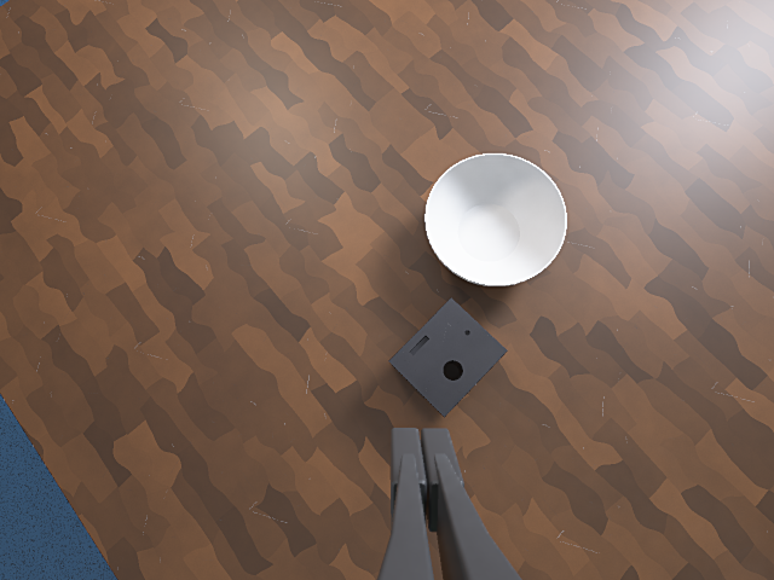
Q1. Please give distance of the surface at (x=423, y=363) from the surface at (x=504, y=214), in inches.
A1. About 6.8 inches.

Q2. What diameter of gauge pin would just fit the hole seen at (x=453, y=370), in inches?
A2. About 0.7 inches.

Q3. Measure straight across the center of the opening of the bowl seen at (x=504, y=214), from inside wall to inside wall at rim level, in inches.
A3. About 4.8 inches.

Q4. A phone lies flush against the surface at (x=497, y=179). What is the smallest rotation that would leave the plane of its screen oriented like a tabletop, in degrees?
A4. About 44°.

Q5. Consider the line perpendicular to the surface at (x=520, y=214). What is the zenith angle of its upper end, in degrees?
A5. About 29°.

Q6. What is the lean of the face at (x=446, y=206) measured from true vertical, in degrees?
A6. About 49°.

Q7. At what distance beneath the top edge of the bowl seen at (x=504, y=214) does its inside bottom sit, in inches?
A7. About 1.6 inches.

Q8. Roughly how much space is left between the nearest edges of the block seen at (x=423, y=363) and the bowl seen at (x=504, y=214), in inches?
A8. About 0.8 inches.

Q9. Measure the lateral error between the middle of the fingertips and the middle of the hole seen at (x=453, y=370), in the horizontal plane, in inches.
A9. About 1.8 inches.

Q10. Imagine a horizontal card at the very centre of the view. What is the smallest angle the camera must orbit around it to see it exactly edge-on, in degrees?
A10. About 77°.

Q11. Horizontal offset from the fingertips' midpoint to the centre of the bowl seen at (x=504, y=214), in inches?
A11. About 7.2 inches.

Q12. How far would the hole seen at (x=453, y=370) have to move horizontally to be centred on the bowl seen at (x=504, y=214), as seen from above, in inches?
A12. About 5.5 inches.

